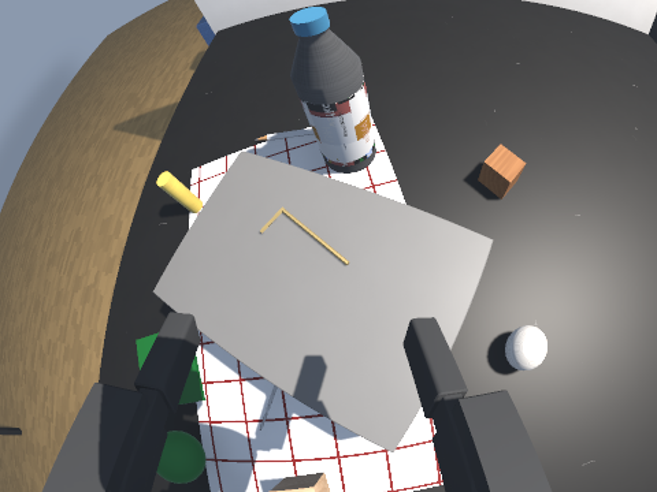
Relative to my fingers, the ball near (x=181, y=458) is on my left.
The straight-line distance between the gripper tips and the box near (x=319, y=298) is 11.4 cm.
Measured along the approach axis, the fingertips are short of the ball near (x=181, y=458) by 2.5 cm.
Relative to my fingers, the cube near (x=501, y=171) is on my right.
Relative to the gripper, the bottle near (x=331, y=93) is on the right.
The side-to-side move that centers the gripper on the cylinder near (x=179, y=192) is 15.3 cm left.
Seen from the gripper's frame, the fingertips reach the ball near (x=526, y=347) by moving 18.2 cm right, 8.8 cm down and 5.5 cm forward.
